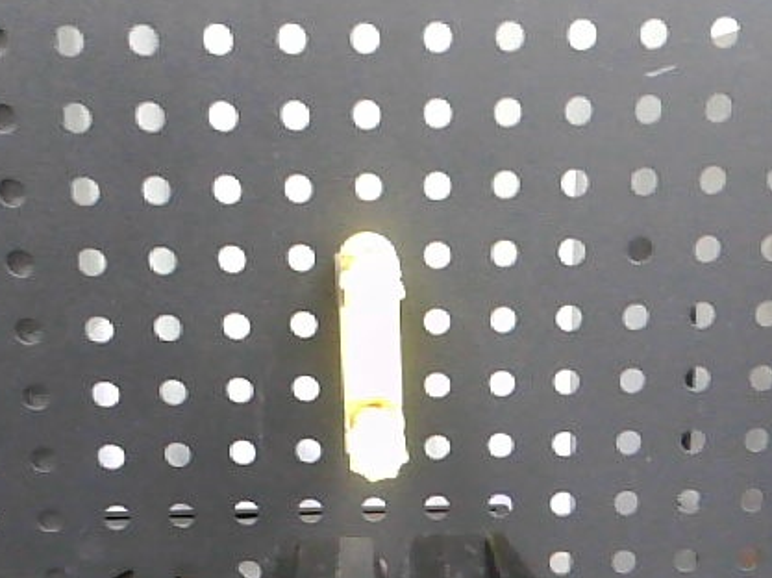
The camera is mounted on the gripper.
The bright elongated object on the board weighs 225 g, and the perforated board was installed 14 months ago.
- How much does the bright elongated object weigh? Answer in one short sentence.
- The bright elongated object weighs 225 g.
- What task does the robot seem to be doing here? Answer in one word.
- Grasping
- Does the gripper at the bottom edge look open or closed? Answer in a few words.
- It looks open.
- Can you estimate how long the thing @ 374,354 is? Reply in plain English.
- Maybe 5.7 cm.
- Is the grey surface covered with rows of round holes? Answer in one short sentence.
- Yes, the grey surface has rows of round holes.
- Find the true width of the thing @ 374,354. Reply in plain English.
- It's about 1.3 cm across.
